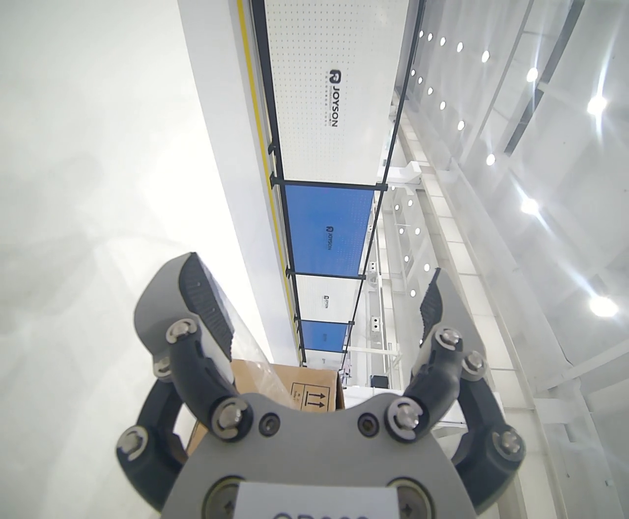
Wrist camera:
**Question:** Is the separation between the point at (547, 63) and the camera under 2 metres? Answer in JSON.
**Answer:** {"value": false}

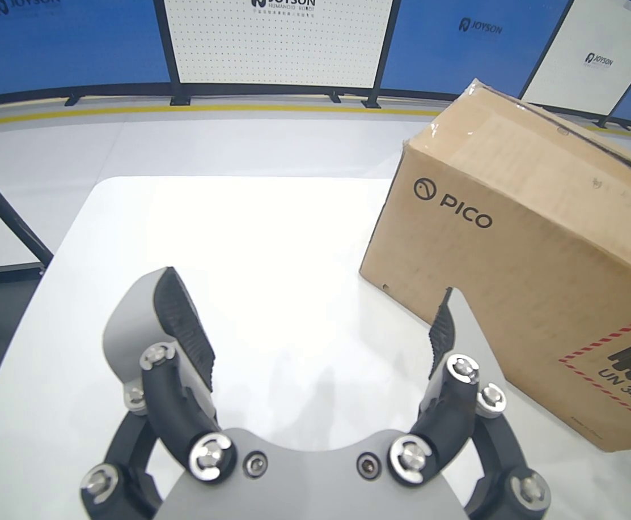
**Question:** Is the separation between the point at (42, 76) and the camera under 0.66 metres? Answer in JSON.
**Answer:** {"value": false}

